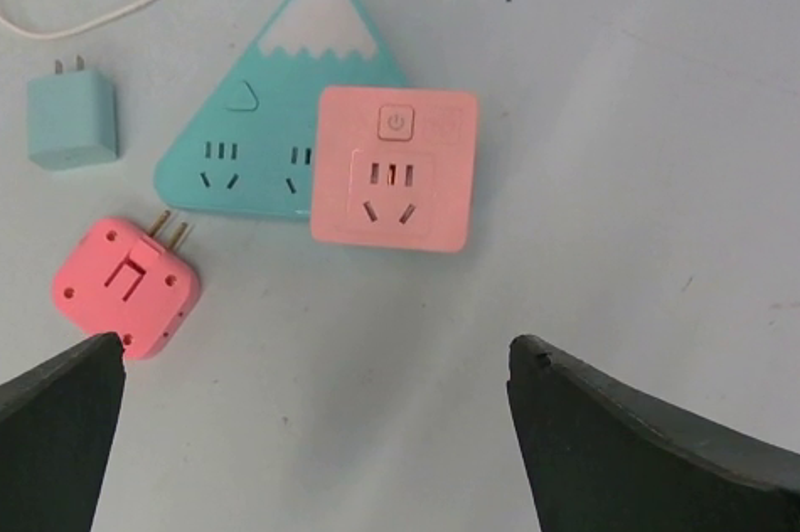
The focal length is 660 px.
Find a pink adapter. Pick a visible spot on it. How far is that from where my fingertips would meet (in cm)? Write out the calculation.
Where the fingertips would meet: at (313, 348), depth: about 14.9 cm
Pink adapter: at (396, 150), depth: about 24.3 cm
Ahead = object depth - fingertip depth = 24.3 - 14.9 = 9.4 cm
Right of the fingertips: about 3.0 cm
Down from the fingertips: about -6.2 cm
Straight-line distance = sqrt(ahead^2 + right^2 + down^2) = sqrt(9.4^2 + 3.0^2 + (-6.2)^2) = 11.7 cm
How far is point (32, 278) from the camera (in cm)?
35.2
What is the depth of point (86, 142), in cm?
33.2
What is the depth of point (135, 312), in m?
0.33
